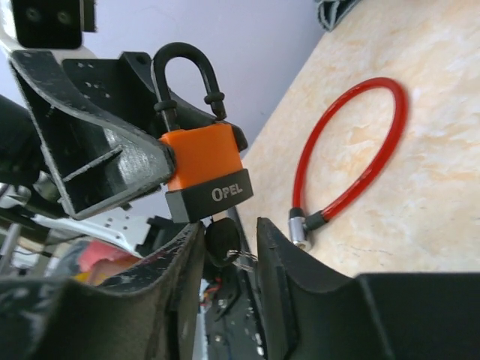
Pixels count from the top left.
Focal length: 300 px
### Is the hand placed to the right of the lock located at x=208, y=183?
yes

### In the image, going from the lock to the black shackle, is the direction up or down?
up

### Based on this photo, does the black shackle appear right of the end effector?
no

